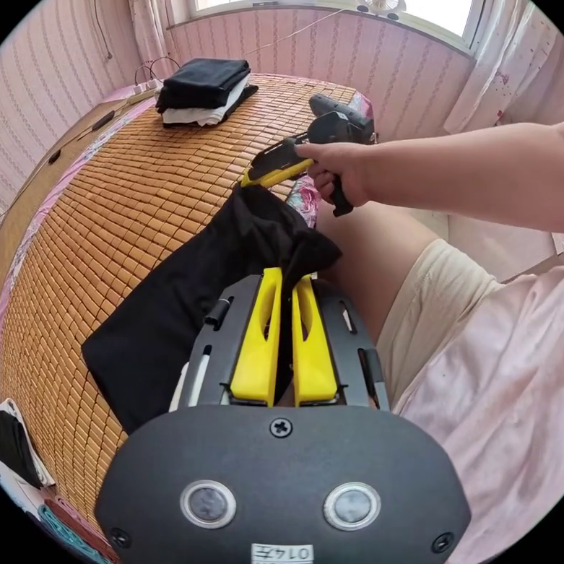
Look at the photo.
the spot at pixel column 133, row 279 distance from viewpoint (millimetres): 315
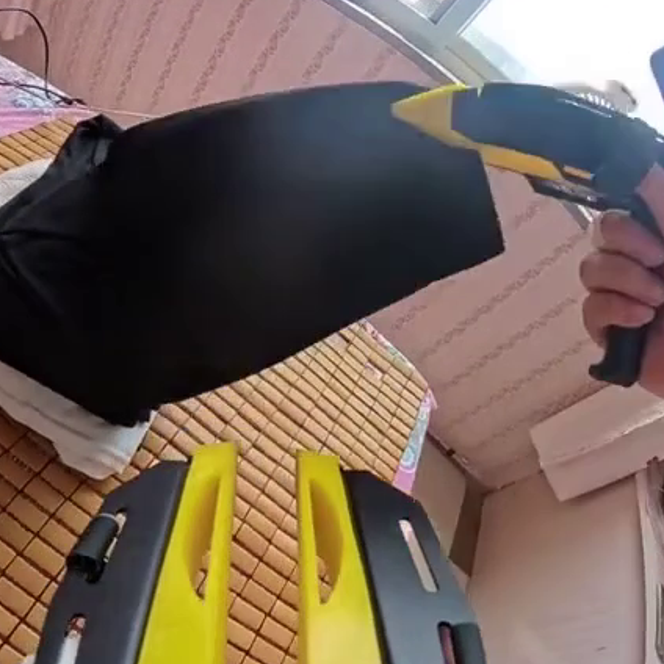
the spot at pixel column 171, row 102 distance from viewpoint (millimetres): 1213
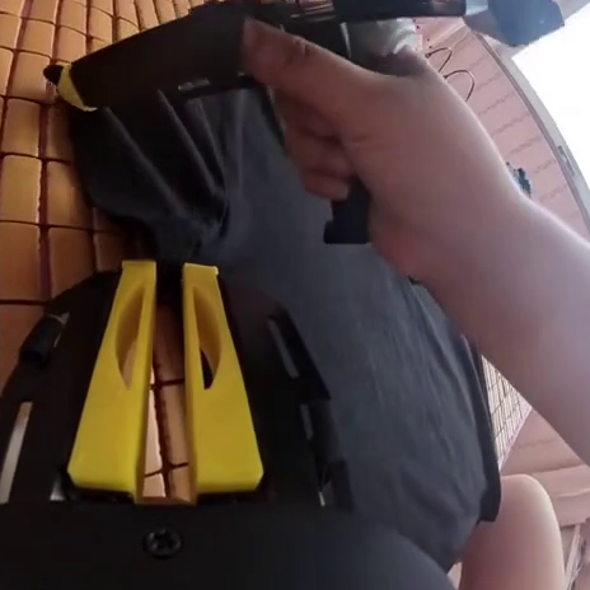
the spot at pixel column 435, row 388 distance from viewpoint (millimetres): 366
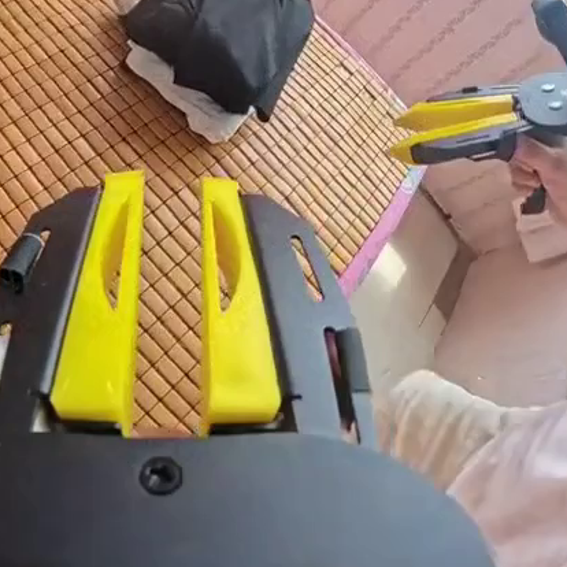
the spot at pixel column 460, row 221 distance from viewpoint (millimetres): 1618
